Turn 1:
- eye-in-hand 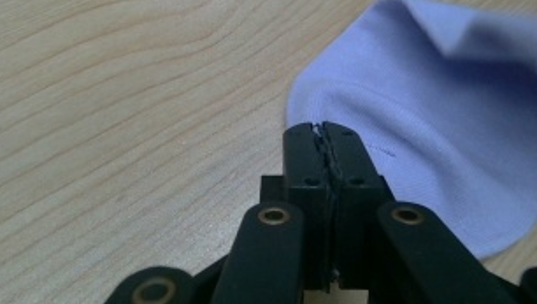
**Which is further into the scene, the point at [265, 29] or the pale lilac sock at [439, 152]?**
The point at [265, 29], by depth.

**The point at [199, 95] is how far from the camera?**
Its depth is about 12.6 cm.

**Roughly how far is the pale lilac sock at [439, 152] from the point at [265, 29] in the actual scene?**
Roughly 7.6 cm in a straight line.

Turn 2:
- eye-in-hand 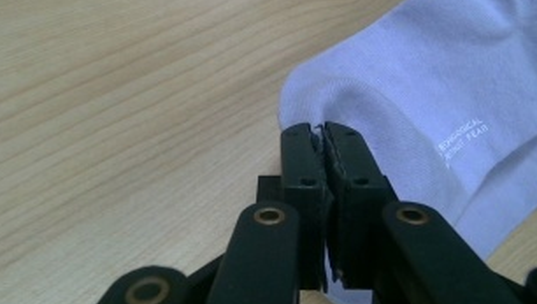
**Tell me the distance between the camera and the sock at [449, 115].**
16.0 cm, roughly.

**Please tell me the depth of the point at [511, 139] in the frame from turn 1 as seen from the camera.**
About 10.6 cm.

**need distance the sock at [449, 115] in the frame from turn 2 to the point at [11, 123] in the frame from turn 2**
~20.0 cm

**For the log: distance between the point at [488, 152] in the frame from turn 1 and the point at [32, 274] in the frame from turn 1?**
Looks like 12.6 cm.

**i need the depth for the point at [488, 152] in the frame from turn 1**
Estimated at 10.3 cm.

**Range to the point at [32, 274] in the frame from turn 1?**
Roughly 10.2 cm from the viewpoint.

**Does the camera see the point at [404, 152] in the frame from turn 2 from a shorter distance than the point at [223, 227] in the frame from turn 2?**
Yes

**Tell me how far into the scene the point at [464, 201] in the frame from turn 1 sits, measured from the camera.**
About 9.6 cm.

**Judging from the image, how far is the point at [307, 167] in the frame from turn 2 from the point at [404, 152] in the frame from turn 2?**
Straight line: 5.8 cm.

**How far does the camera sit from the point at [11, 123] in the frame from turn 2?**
It's 18.0 cm away.

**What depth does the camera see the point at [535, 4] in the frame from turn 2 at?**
About 15.5 cm from the camera.

